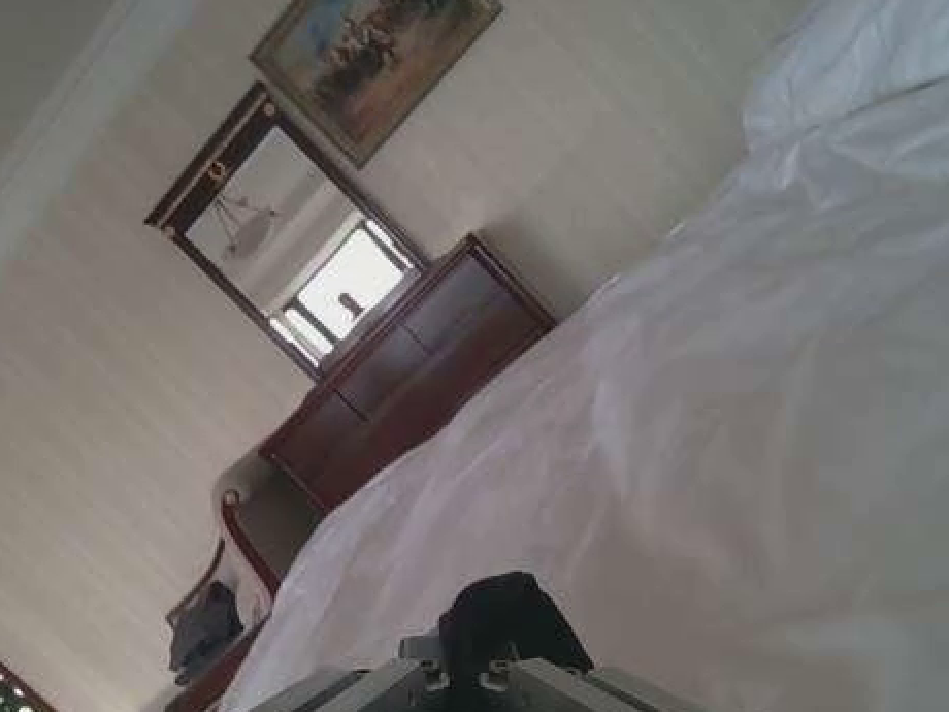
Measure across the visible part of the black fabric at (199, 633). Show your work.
True size ≈ 40.0 cm
Endpoints: (169, 664), (235, 598)
Apparent size = √((235 − 169)² + (664 − 598)²) = 93 px
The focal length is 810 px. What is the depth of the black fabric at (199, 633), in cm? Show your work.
Depth = focal length × true size ÷ apparent size = 810 × 40.0 ÷ 93 = 348.4 cm
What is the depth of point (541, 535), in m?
0.585
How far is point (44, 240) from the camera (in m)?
3.509
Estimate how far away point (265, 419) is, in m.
3.616
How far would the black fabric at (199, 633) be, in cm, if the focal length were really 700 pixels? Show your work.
Depth = focal length × true size ÷ apparent size = 700 × 40.0 ÷ 93 = 301.1 cm
